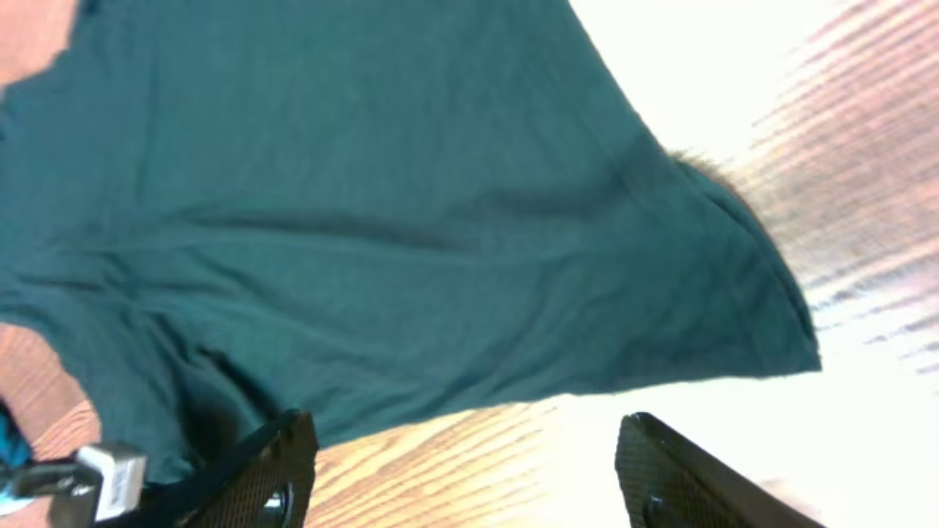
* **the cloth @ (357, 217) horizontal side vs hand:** Left.
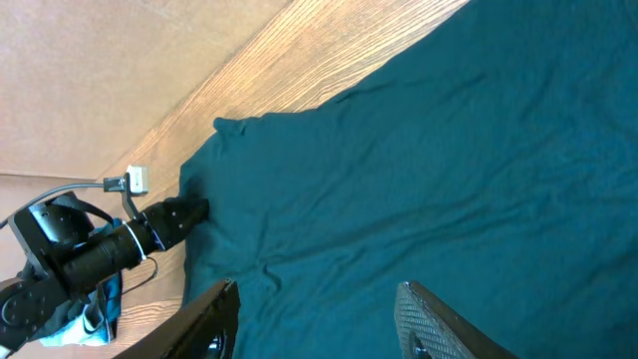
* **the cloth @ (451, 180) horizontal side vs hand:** Right.
